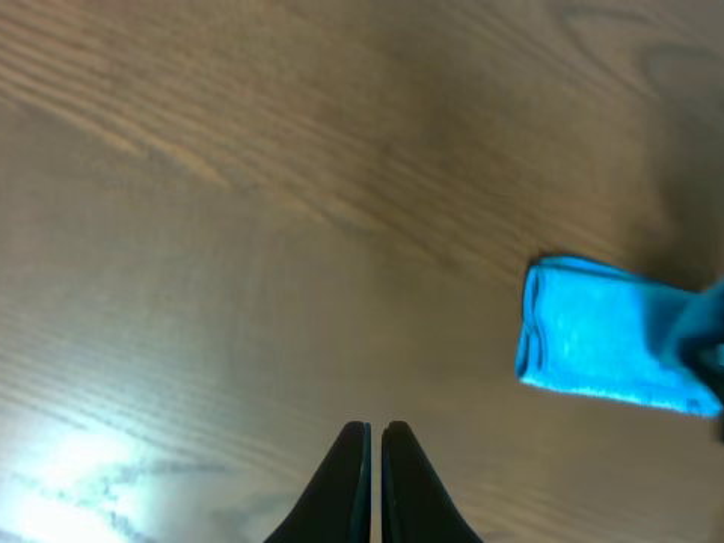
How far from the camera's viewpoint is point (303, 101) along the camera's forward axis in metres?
0.361

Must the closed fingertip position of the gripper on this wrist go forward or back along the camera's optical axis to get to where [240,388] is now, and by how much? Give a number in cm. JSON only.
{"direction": "forward", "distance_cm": 24.3}

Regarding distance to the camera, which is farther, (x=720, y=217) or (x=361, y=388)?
(x=720, y=217)

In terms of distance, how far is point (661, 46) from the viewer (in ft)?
1.449

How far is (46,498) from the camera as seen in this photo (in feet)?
1.007

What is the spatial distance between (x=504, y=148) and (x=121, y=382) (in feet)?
1.087

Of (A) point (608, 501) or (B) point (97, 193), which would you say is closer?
(B) point (97, 193)

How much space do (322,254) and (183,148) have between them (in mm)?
120

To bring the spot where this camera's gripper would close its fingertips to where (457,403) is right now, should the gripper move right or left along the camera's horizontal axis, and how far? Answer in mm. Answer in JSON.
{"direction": "right", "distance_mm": 72}

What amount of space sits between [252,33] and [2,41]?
159mm

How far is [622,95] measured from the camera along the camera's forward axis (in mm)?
428

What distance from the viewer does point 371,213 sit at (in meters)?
0.367

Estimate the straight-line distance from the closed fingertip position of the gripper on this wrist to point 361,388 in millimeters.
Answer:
266

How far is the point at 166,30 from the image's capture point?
342mm

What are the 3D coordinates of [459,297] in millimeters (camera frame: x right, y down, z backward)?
(76, 20, -379)

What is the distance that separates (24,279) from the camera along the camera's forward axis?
312 mm

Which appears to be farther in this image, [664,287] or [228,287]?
[664,287]

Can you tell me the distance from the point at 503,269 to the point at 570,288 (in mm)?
63

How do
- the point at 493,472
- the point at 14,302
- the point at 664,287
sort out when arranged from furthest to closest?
the point at 664,287
the point at 493,472
the point at 14,302

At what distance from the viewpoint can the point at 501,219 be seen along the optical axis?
1.286ft

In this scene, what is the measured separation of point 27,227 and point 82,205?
0.034 m

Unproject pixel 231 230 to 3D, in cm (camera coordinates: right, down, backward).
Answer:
(-9.0, -2.9, -34.3)

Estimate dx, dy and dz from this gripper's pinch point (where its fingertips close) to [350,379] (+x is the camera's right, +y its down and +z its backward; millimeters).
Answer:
(-9, 44, -260)

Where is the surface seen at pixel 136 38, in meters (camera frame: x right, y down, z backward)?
(-0.154, -0.160, -0.337)

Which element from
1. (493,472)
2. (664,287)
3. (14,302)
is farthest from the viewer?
(664,287)

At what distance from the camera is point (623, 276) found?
16.29 inches

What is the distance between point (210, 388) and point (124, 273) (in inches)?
3.74
